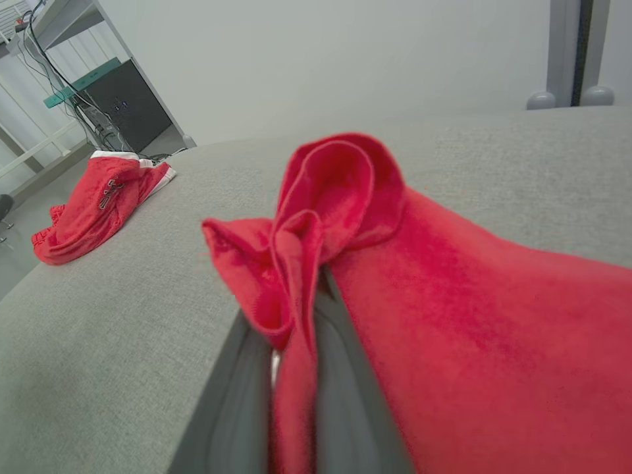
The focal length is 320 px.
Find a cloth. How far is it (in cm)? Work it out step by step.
Pixel: (124, 178)
Edge pixels: (37, 256), (140, 158)
Size in pixels = sqrt((140 - 37)^2 + (256 - 158)^2) = 142 px
Real size: about 18.5 cm
Depth = focal length * real size / size in pixels = 320 * 18.5 / 142 = 41.7 cm
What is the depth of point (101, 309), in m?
0.30
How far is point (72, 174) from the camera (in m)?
2.41
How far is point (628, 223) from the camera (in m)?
0.16
